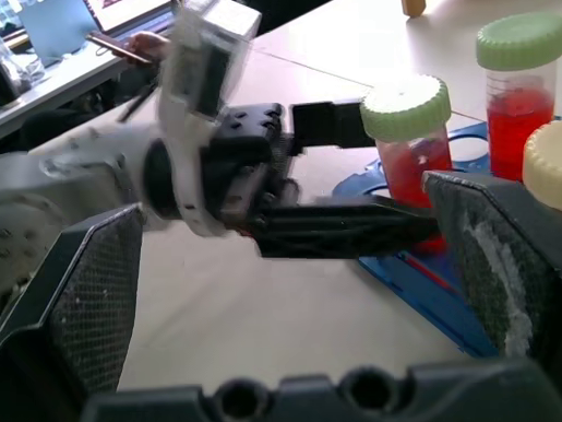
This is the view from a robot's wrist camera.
- distance camera to the surface at (71, 147): 8.3 inches
- viewer distance to the surface at (218, 212): 7.6 inches
- front-most of the surface at (286, 328), the surface at (514, 284): the surface at (514, 284)
- the surface at (356, 72) observed depth: 19.8 inches
- the surface at (10, 319) depth value: 2.3 inches
- 3D distance between the surface at (163, 365) and the surface at (356, 72): 15.5 inches
